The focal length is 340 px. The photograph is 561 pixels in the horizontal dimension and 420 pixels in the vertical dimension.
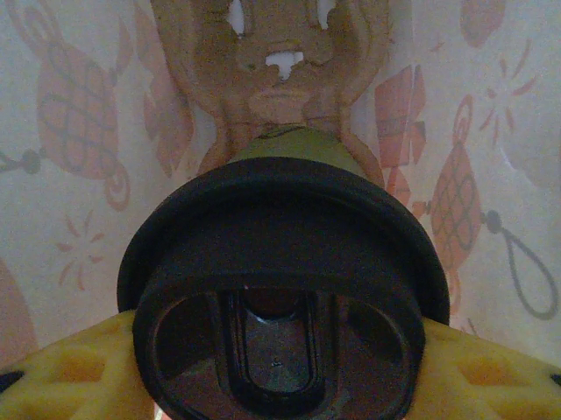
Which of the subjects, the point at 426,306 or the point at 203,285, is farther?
the point at 426,306

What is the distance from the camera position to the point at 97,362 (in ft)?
0.226

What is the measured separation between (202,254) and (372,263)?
0.034 m

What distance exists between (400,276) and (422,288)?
0.060 feet

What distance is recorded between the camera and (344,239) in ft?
0.234

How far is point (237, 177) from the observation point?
2.97 inches

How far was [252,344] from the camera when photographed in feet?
0.272

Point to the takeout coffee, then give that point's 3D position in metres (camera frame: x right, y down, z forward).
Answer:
(281,298), at (-0.001, 0.021, 0.079)

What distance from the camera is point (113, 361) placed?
68 mm

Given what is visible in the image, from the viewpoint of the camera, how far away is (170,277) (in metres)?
0.067

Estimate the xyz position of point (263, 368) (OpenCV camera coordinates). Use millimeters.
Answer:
(-5, 40, 85)

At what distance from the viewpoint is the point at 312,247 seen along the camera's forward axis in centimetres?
6.7

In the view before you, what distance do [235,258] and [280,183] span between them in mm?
20

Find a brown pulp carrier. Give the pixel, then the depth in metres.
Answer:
(272, 79), 0.181 metres

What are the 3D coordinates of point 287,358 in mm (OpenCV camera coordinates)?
(1, 37, 83)

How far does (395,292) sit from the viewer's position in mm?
65
